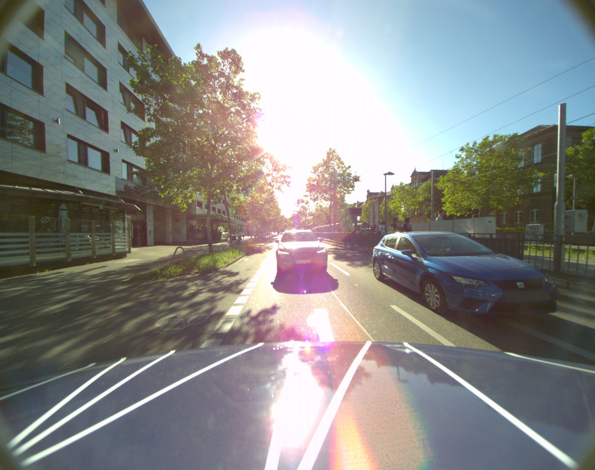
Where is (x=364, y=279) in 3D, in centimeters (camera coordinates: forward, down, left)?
(723, 144, -227)

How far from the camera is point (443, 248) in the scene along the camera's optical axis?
5.46 meters

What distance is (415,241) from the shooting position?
5.33 meters

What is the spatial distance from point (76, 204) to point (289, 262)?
1348cm

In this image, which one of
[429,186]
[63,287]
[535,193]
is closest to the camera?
[63,287]

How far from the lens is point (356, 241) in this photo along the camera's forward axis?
16892mm

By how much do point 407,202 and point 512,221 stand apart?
22.3 m

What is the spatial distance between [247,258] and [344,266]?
22.2ft

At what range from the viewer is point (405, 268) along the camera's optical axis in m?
4.59

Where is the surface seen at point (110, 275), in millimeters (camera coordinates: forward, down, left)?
(8066, 1464, 7271)

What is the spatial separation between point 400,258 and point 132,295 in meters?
7.04

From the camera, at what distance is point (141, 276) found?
23.9 ft

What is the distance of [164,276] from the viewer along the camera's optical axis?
7.35 m

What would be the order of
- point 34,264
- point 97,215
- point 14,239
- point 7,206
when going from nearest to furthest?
1. point 14,239
2. point 34,264
3. point 7,206
4. point 97,215

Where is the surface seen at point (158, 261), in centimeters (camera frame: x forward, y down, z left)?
(1165, 135, 780)

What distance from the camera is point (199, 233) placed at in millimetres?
32235

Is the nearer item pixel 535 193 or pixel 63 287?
pixel 63 287

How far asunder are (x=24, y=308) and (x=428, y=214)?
5939 cm

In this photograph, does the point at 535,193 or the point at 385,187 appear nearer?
the point at 385,187

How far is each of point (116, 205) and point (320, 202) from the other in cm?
2417

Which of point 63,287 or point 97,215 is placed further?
point 97,215

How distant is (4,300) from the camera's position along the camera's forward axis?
17.0 ft

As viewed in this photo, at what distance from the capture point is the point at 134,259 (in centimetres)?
1251
